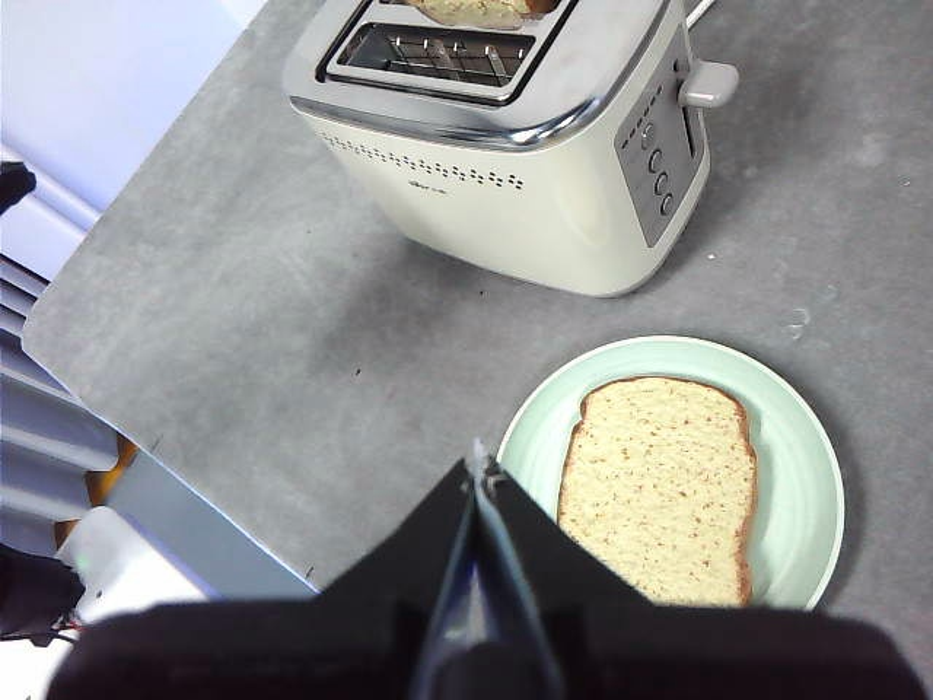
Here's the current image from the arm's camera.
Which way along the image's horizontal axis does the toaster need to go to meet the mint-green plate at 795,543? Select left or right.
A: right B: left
A
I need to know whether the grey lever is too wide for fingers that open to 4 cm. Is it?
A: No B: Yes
A
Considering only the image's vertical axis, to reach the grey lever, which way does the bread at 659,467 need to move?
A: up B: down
A
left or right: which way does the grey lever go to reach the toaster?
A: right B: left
B
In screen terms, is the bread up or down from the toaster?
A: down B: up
A
